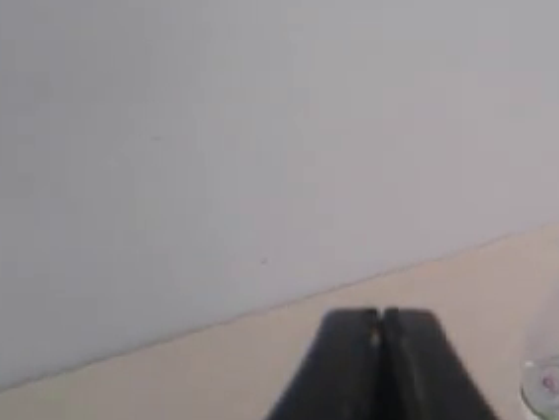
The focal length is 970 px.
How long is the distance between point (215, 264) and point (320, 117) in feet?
0.478

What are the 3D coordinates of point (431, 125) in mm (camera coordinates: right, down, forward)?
(137, -76, 874)

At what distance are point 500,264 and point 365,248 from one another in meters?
0.137

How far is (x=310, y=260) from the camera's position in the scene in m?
0.854

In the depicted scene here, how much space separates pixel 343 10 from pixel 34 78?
0.825ft

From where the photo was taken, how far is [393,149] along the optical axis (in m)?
0.859

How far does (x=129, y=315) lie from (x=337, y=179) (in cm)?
20.4

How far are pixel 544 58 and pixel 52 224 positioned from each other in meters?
0.493

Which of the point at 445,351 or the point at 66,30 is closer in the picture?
the point at 445,351

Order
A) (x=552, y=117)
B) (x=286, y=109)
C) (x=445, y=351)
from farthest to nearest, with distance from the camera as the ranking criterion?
(x=552, y=117) > (x=286, y=109) > (x=445, y=351)

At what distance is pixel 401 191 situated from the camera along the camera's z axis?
0.883m

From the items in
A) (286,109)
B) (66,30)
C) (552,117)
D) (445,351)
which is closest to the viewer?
(445,351)

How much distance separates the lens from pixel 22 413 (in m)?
0.715

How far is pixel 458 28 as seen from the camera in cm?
84.9

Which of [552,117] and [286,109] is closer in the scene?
[286,109]

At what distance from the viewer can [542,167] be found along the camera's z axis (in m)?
0.979

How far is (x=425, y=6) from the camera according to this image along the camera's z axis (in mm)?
818

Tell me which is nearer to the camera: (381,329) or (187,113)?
(381,329)

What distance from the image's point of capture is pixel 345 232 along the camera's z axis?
2.838 ft

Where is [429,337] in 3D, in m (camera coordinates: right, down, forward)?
(0.016, 0.014, 0.107)

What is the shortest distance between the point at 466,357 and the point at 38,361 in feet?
1.049

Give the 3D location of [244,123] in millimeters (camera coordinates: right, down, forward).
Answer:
(-27, -67, 763)

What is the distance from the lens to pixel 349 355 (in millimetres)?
103
